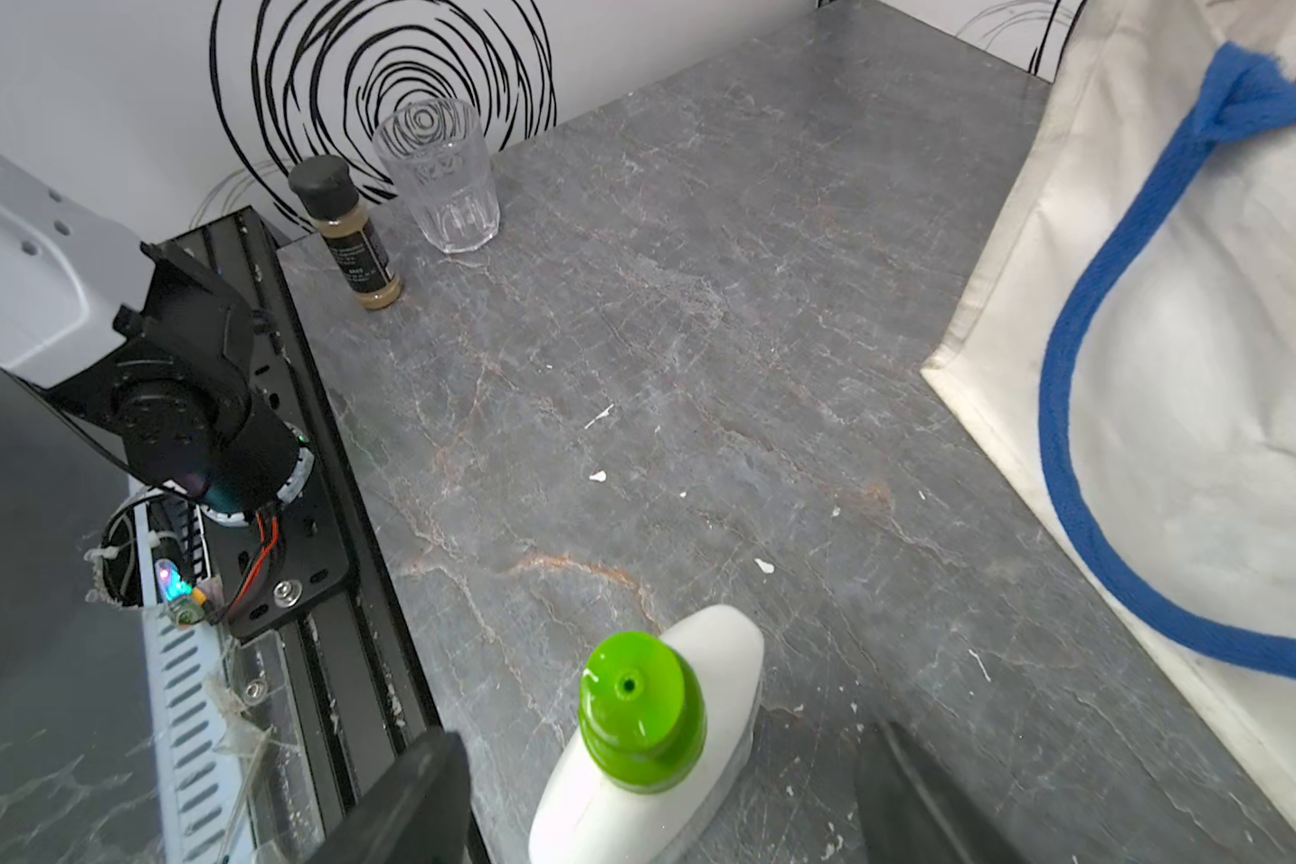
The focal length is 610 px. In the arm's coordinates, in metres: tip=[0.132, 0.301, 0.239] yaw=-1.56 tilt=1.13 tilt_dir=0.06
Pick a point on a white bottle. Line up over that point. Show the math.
White bottle: at (657, 806)
Going straight down, the gripper lands at: (697, 823)
Offset right in the image ~ -0.009 m
Offset up in the image ~ 0.001 m
Image right, in the arm's axes = (cos(yaw), sin(yaw)) = (cos(-1.56), sin(-1.56)) = (0.011, -1.000)
Image up, in the arm's axes = (-sin(yaw), cos(yaw)) = (1.000, 0.011)
Move = offset right * image right + offset up * image up = -0.009 * (0.011, -1.000) + 0.001 * (1.000, 0.011) = (0.001, 0.009) m
New position = tip + move = (0.132, 0.301) + (0.001, 0.009) = (0.133, 0.310) m
Distance to move = sqrt(0.001**2 + 0.009**2) = 0.009 m
Lined up to begin with (within 0.02 m)? 0.009 < 0.02, so yes
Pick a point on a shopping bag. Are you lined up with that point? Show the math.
Shopping bag: at (1268, 449)
Going straight down, the gripper lands at: (697, 823)
Offset right in the image ~ 0.201 m
Offset up in the image ~ 0.102 m
Image right, in the arm's axes = (cos(yaw), sin(yaw)) = (cos(-1.56), sin(-1.56)) = (0.011, -1.000)
Image up, in the arm's axes = (-sin(yaw), cos(yaw)) = (1.000, 0.011)
Move = offset right * image right + offset up * image up = 0.201 * (0.011, -1.000) + 0.102 * (1.000, 0.011) = (0.104, -0.200) m
New position = tip + move = (0.132, 0.301) + (0.104, -0.200) = (0.236, 0.101) m
Distance to move = sqrt(0.104**2 + (-0.200)**2) = 0.225 m
Lined up (within 0.02 m)? 0.225 >= 0.02, so no
